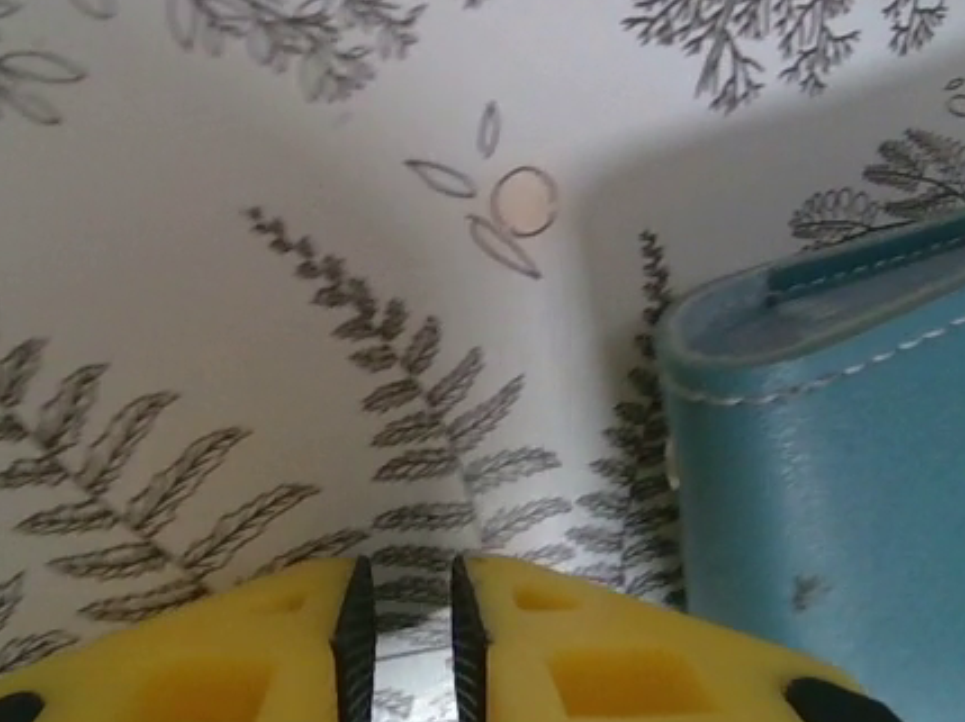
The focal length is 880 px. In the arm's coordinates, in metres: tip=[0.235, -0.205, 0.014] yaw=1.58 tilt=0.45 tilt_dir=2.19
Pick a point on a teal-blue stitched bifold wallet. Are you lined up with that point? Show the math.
Teal-blue stitched bifold wallet: pixel (889, 403)
Where the gripper would land: (409, 582)
Error right in the image ≈ 0.036 m
Error up in the image ≈ 0.025 m
Image right, in the arm's axes = (cos(yaw), sin(yaw)) = (cos(1.58), sin(1.58)) = (-0.009, 1.000)
Image up, in the arm's axes = (-sin(yaw), cos(yaw)) = (-1.000, -0.009)
Move = error right × image right + error up × image up = 0.036 × (-0.009, 1.000) + 0.025 × (-1.000, -0.009) = (-0.025, 0.036) m
New position = tip + move = (0.235, -0.205) + (-0.025, 0.036) = (0.210, -0.169) m
Distance to move = √((-0.025)² + 0.036²) = 0.044 m
Lined up (within 0.02 m)? 0.044 ≥ 0.02, so no
